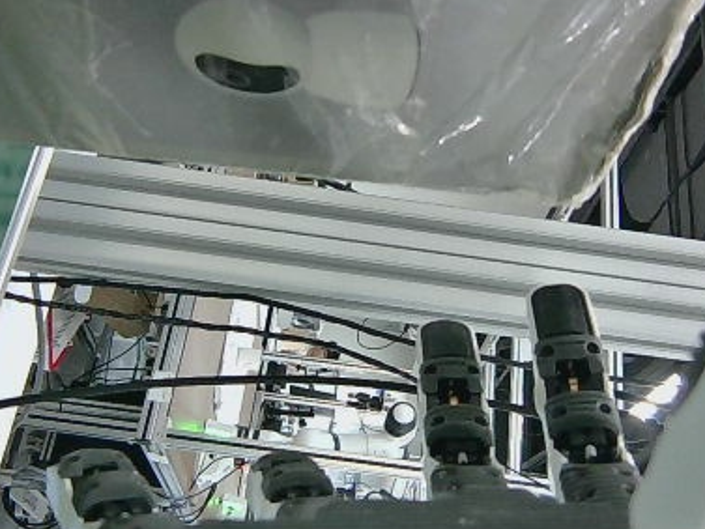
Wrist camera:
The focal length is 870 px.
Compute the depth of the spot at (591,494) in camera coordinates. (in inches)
8.9 in.

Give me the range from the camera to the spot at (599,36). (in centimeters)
17.2 cm.

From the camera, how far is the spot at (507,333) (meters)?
0.459 m.

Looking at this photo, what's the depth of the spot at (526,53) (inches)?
7.0 in.

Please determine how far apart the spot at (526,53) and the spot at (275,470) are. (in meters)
0.175 m.

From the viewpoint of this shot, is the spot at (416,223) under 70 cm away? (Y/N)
Y.

